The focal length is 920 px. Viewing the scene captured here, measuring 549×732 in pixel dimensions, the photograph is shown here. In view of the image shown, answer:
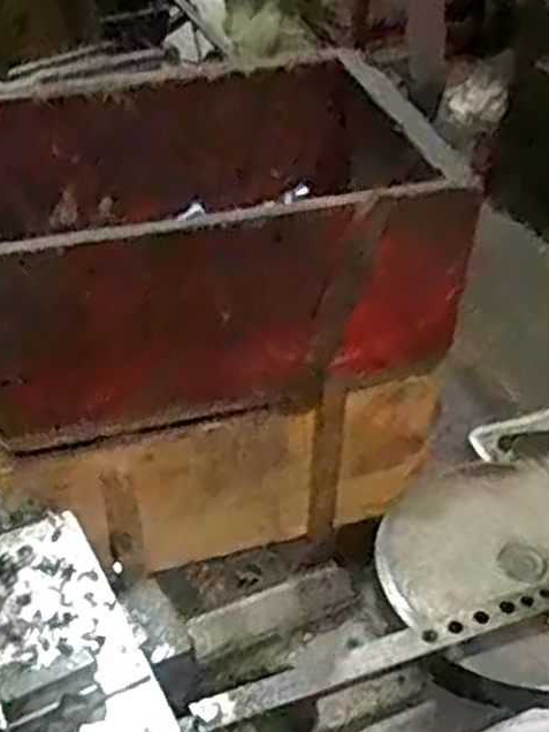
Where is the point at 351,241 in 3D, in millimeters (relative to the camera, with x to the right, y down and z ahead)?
(50, -80, 638)

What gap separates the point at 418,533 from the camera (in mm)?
622

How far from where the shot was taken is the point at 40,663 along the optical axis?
0.478 metres

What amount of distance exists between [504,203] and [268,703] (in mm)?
2429

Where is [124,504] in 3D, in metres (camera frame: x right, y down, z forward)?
(-0.117, 0.109, 0.704)

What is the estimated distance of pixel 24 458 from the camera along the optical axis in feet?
2.161

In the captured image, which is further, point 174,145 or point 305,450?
point 174,145

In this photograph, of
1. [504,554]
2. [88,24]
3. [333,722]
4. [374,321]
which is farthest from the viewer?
[88,24]

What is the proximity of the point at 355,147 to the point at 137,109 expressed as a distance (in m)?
0.185

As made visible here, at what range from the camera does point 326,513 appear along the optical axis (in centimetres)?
79.5

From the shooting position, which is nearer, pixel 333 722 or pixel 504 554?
pixel 333 722

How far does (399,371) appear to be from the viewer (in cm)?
72.0

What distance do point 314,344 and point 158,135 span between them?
252mm

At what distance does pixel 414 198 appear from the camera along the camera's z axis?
2.060 feet

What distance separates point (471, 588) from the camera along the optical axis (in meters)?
0.587

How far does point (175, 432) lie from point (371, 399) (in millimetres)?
156

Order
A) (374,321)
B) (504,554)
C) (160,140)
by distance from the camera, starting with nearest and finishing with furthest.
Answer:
1. (504,554)
2. (374,321)
3. (160,140)

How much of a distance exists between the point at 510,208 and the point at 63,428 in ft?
7.555

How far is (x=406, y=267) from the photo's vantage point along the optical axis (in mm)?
666

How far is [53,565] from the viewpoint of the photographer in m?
0.532

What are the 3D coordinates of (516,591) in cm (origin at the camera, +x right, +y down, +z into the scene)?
(15.8, 14.7, 59.1)

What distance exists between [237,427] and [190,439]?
0.125 feet

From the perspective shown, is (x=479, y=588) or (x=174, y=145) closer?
(x=479, y=588)
